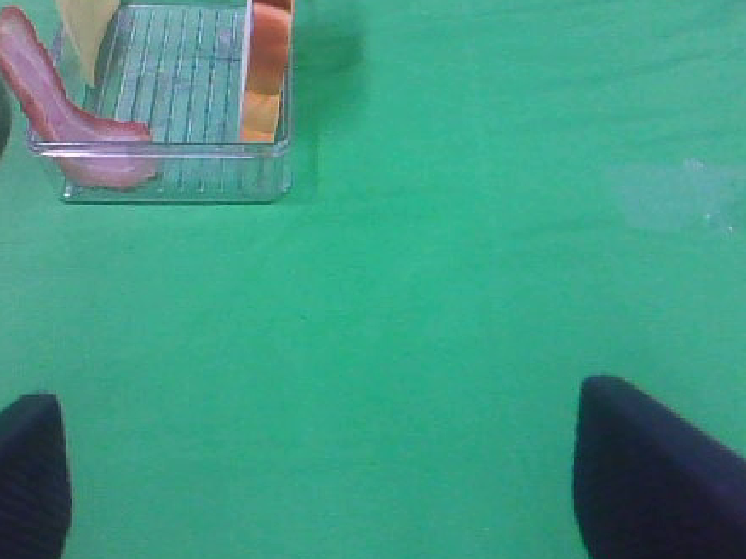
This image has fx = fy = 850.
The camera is 351 mm above the tabletop.
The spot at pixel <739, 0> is 0 mm above the tabletop.
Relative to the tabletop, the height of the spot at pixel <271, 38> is 82 mm.
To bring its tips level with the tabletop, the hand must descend 237 mm.
